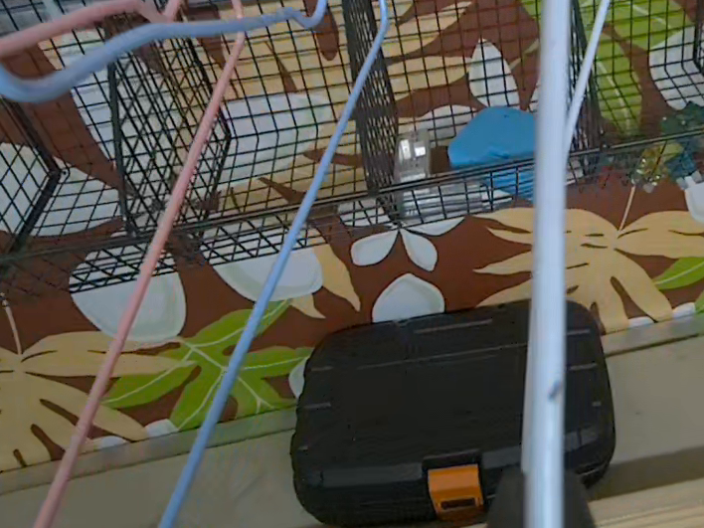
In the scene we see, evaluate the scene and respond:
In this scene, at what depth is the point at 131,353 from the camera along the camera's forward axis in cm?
65.5

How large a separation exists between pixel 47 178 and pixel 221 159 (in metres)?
0.101

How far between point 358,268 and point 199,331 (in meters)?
0.143

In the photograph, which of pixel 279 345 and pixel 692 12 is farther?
pixel 279 345

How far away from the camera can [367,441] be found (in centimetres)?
54.2

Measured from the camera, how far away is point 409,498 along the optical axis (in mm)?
526

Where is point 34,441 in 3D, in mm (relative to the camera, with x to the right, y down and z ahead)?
(-260, 135, 724)

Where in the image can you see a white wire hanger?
(555, 63)

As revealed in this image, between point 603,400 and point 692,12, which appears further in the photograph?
point 603,400

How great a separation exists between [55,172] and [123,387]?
0.247m

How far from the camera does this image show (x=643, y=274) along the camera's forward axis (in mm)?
596

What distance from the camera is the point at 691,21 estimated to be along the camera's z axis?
41.7cm

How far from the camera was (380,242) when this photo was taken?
575 millimetres

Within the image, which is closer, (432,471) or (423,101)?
(423,101)

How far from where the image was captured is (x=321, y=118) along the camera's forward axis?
1.638 feet

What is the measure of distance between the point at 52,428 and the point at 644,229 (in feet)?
1.793

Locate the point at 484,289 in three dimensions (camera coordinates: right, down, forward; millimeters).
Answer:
(121, 22, 609)

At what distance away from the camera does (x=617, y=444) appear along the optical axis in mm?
545
